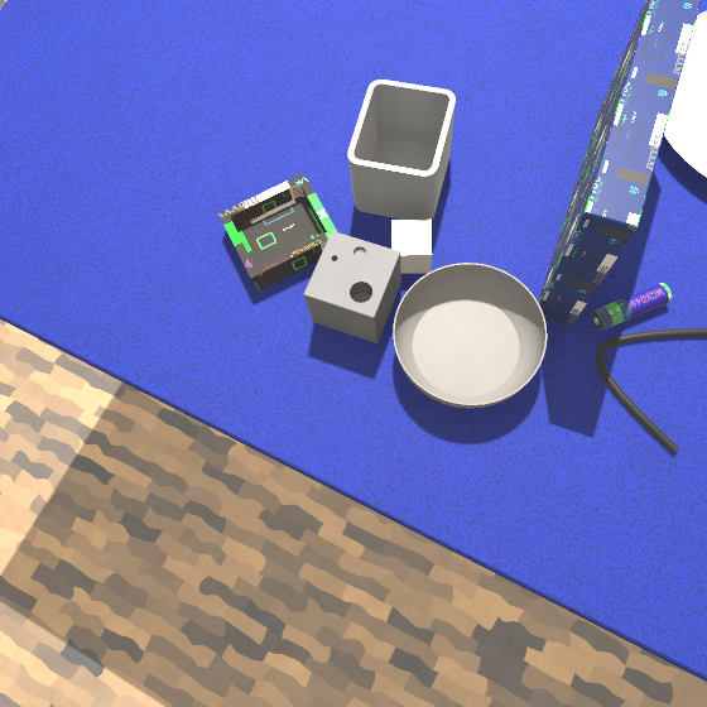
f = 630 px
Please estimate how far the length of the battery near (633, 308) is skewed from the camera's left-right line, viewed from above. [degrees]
22°
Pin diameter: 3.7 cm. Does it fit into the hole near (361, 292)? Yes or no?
no
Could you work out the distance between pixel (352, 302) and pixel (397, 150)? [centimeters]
19.8 cm
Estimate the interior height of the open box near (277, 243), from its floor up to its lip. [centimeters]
2.0 cm
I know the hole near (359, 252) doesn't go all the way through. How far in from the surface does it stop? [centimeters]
0.4 cm
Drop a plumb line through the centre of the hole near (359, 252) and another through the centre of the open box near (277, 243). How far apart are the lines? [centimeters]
9.1 cm
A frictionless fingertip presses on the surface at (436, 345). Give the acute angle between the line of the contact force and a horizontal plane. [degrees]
90°
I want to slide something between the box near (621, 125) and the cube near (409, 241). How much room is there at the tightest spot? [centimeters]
9.8 cm
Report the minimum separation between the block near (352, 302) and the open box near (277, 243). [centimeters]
1.1 cm
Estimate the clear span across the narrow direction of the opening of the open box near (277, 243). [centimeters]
5.9 cm
